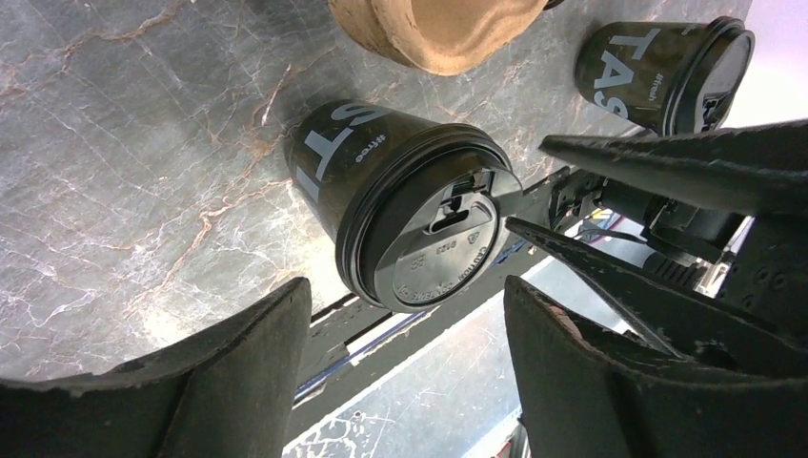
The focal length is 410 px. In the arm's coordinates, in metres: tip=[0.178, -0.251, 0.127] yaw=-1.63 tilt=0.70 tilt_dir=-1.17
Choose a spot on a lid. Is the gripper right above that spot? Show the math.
Lid: at (433, 229)
Going straight down, the gripper lands at: (384, 263)
Offset right in the image ≈ 0.023 m
Offset up in the image ≈ 0.006 m
Image right, in the arm's axes = (cos(yaw), sin(yaw)) = (cos(-1.63), sin(-1.63)) = (-0.059, -0.998)
Image up, in the arm's axes = (-sin(yaw), cos(yaw)) = (0.998, -0.059)
Move = offset right · image right + offset up · image up = 0.023 · (-0.059, -0.998) + 0.006 · (0.998, -0.059) = (0.005, -0.023) m
New position = tip + move = (0.178, -0.251) + (0.005, -0.023) = (0.183, -0.274) m
Distance to move = √(0.005² + (-0.023)²) = 0.024 m
Lined up (within 0.02 m)? 0.024 ≥ 0.02, so no
